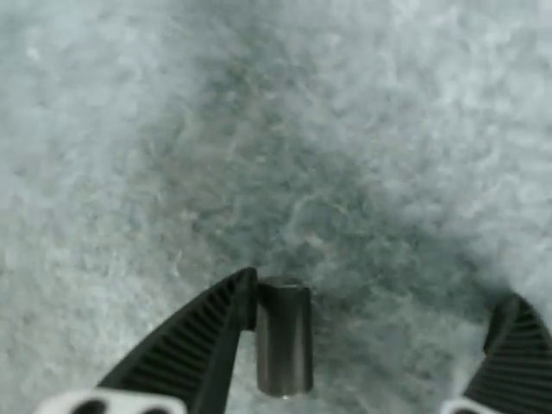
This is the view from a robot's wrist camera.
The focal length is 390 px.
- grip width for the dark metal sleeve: 1.7 centimeters
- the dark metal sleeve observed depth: 11.7 centimeters
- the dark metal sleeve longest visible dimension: 3.5 centimeters
